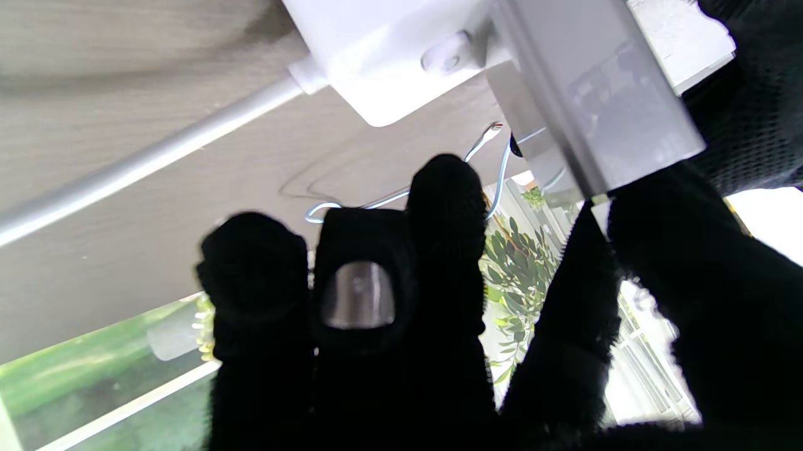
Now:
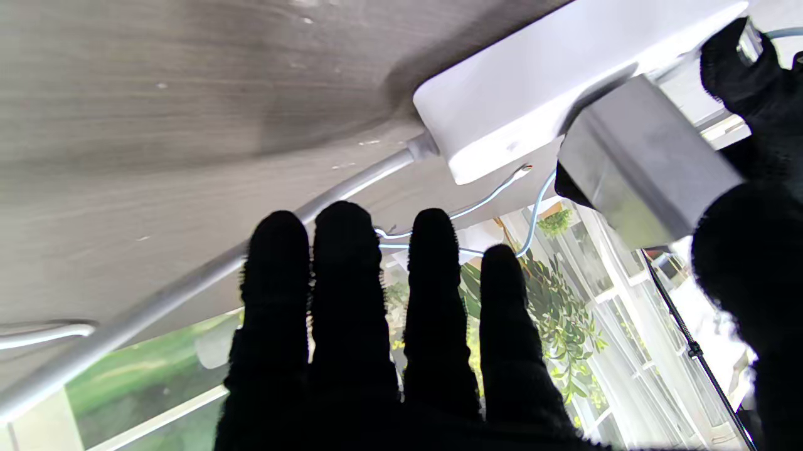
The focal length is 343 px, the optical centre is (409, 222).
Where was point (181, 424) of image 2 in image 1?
[136, 420]
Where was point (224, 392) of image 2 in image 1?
[184, 384]
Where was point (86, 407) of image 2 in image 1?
[25, 408]
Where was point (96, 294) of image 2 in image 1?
out of view
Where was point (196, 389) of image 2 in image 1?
[151, 382]
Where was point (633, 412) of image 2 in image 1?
[621, 381]
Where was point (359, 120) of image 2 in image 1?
[215, 27]
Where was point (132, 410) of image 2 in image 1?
[78, 409]
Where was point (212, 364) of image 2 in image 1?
[169, 356]
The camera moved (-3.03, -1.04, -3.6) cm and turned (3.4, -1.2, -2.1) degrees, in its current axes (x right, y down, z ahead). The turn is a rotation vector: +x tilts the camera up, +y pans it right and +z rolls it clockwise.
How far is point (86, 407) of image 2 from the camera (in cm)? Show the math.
Same point in image 1: (25, 408)
Lens distortion: too large to triangulate
Estimated depth ~ 36.0 cm
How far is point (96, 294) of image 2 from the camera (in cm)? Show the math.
Same point in image 1: out of view, so can't triangulate
Estimated depth ~ 18.1 cm
